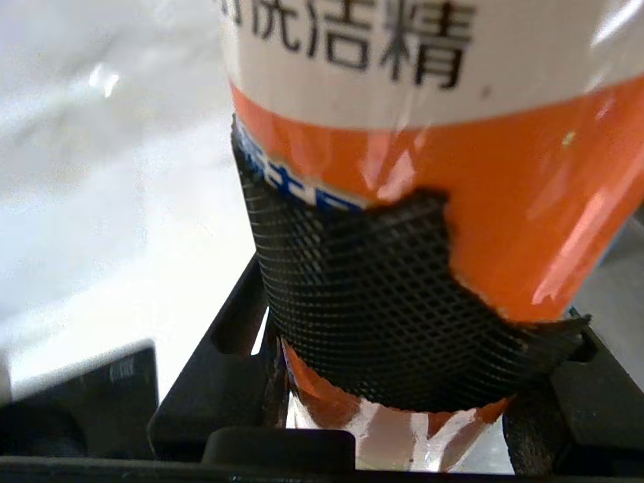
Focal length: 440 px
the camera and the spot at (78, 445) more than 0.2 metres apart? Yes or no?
yes

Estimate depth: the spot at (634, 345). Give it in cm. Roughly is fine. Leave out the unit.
63

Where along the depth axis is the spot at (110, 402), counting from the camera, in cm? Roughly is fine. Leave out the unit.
50

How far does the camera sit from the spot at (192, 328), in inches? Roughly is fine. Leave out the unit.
21

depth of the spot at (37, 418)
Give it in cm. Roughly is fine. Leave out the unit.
51

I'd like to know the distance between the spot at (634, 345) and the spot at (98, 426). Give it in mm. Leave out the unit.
731

